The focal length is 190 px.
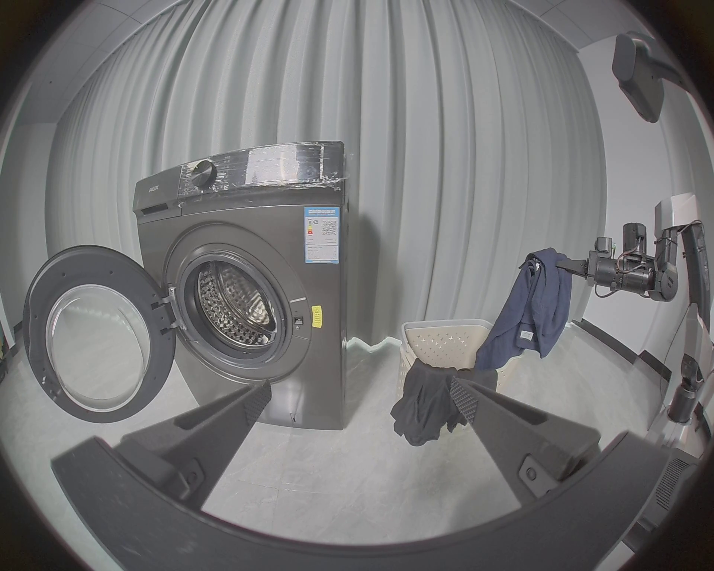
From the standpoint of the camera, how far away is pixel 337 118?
0.679 m

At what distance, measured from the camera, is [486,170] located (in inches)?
31.91

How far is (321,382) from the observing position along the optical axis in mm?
489

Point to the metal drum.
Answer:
(234,305)

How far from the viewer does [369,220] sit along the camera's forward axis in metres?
0.891

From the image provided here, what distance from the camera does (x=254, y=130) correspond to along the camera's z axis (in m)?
0.675

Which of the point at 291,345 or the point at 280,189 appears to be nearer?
the point at 280,189

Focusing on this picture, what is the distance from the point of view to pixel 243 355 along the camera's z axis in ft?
1.656

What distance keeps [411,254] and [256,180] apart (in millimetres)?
800

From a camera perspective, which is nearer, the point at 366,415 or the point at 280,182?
the point at 280,182

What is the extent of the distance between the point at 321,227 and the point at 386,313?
31.05 inches

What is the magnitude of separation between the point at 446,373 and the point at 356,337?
2.399ft

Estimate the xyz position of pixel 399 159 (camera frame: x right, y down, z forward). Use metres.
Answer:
(0.206, -0.599, 0.808)

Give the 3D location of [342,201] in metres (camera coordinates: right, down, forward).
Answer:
(-0.026, -0.160, 0.349)

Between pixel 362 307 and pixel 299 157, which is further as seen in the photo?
pixel 362 307

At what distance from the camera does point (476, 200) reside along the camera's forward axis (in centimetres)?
89.2

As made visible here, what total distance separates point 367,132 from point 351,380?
116.9cm

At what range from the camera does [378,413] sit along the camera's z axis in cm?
66.9
